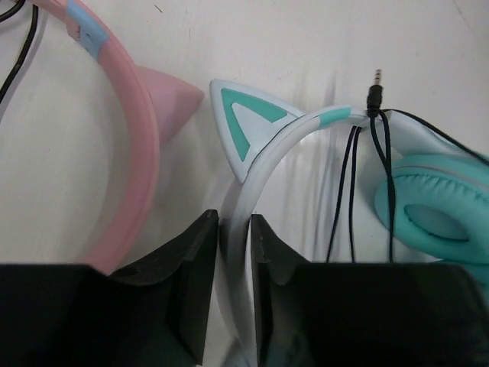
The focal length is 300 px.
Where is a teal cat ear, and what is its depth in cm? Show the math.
Location: (250, 115)
Opposite edges: (211, 92), (267, 143)
Apparent span = sqrt((267 - 211)^2 + (143 - 92)^2) = 76 px
Actual span ≈ 3.8 cm
Depth = focal length * actual span / apparent span = 300 * 3.8 / 76 = 15.0 cm
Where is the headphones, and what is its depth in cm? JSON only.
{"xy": [442, 183], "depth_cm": 17.1}
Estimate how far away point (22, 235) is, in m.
0.15
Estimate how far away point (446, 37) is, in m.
0.29
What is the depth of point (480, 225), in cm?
16.6
